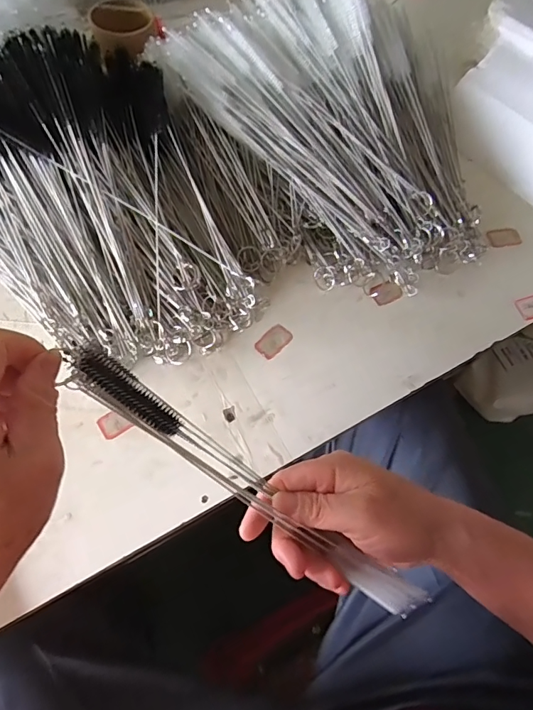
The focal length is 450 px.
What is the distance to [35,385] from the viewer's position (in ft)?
0.771

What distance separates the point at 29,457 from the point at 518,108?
615 mm

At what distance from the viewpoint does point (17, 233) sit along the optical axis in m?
0.405

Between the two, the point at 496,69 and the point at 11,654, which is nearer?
the point at 11,654

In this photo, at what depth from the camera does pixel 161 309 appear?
400 millimetres

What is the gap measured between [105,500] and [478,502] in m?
0.335

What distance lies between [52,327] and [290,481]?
0.784 ft

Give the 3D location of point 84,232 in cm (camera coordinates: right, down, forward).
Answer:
(-16.4, -11.0, 40.4)

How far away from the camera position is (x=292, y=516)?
1.009 ft

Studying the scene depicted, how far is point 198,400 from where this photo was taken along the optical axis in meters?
0.404

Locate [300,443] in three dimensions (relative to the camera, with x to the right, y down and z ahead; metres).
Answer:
(0.030, 0.077, 0.392)

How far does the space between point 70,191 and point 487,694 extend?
1.778 feet

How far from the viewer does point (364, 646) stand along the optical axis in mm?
407

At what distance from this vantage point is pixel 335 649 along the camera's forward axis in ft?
1.431

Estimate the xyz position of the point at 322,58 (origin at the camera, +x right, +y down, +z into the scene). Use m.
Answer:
(0.058, -0.309, 0.466)

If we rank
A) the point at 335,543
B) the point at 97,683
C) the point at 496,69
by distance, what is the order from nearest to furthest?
the point at 335,543, the point at 97,683, the point at 496,69

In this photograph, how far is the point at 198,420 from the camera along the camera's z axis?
1.299ft

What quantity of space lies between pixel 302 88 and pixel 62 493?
0.454 m

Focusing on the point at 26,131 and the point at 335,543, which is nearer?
the point at 335,543

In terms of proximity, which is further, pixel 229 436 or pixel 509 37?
pixel 509 37

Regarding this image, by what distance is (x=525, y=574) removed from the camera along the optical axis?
302 millimetres

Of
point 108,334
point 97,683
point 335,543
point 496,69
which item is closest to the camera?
point 335,543

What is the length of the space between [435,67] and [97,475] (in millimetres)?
582
